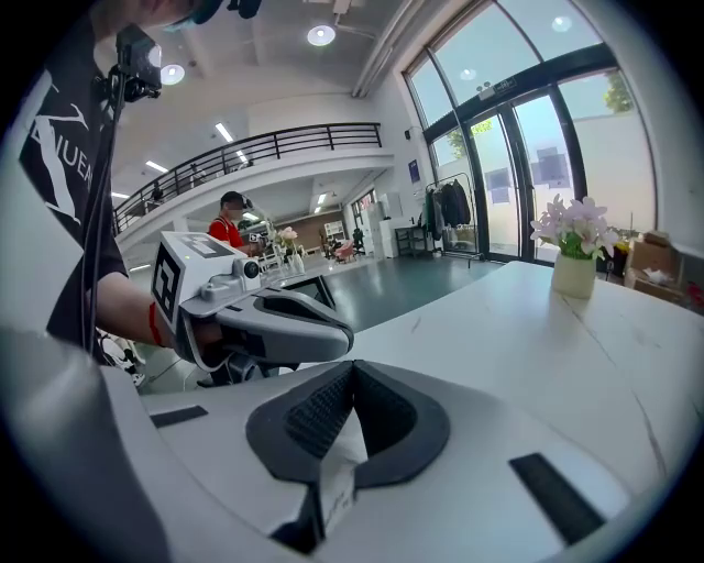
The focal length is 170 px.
Operator: Find the depth of the railed mezzanine at (275,142). No need to be exact.
Robot: 3.0m
Operator: Any idea how far pixel (411,321) is from the railed mezzanine at (275,142)? No need to be exact.
Robot: 4.7m
Operator: Calculate the distance from pixel (457,324) to pixel (490,244). No need to be exact.
Robot: 3.2m
Operator: Estimate the distance from the camera to pixel (381,133). No need to be exact.
Robot: 3.6m
Operator: pixel (457,324) vs pixel (305,186), which is further away
Robot: Pixel (305,186)
Operator: From this vantage point, how far off is pixel (411,321)? No need to be exact.
Robot: 0.3m
